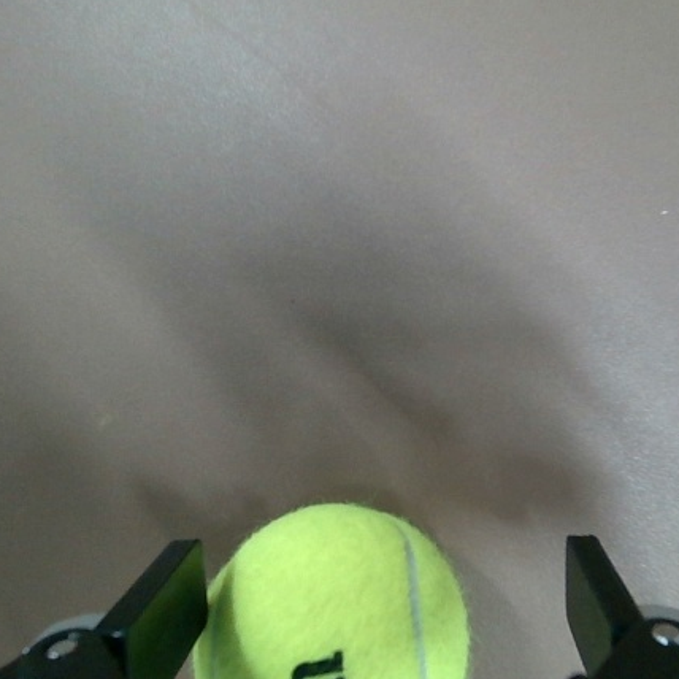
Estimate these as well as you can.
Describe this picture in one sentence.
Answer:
A bright yellow-green tennis ball sits between two black gripper fingers on a plain greyish-brown surface with soft shadows.
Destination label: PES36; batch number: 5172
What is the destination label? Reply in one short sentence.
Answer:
The destination label is PES36.
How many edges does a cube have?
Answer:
Twelve edges
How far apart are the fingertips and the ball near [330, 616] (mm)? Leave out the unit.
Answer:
36
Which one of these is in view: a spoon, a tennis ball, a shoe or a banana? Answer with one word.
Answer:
Ball
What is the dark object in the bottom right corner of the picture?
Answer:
A black gripper finger
